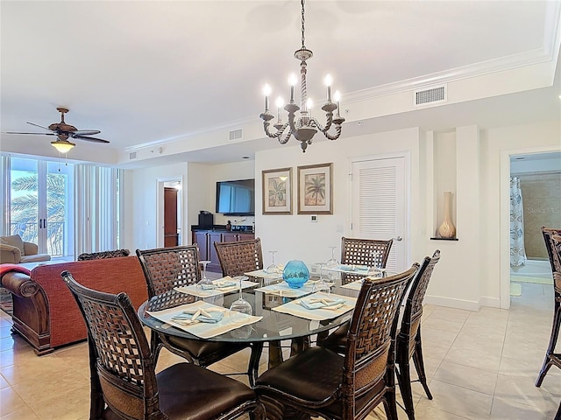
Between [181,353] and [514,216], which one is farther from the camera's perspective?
[514,216]

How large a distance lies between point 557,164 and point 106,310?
8.65 meters

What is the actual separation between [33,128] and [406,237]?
21.8 ft

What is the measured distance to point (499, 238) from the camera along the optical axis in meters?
4.64

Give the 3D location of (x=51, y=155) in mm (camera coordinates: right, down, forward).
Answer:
(-4733, -1131, 6945)

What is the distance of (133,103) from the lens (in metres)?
4.66

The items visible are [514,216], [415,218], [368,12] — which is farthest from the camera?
[514,216]

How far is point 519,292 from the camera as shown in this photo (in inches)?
217

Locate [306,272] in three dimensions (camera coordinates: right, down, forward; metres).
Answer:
(0.18, 0.44, 2.36)

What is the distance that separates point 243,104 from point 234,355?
3219mm

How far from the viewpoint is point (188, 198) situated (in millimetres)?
7691

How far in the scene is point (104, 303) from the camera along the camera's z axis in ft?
3.92

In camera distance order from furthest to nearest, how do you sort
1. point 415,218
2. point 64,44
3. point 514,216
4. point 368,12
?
1. point 514,216
2. point 415,218
3. point 64,44
4. point 368,12

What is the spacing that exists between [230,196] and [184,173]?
1.19 meters

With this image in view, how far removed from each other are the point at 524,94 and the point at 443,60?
2.93 ft

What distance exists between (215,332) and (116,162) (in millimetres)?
7615

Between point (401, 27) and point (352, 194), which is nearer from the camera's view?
point (401, 27)

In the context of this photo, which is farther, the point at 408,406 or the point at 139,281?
the point at 139,281

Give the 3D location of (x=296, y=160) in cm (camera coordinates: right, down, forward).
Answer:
(28, -86, 585)

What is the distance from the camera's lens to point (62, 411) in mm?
2236

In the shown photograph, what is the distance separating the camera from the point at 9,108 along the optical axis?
4902 millimetres

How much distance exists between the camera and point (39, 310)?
313 centimetres

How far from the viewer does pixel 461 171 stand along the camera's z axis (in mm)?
4621
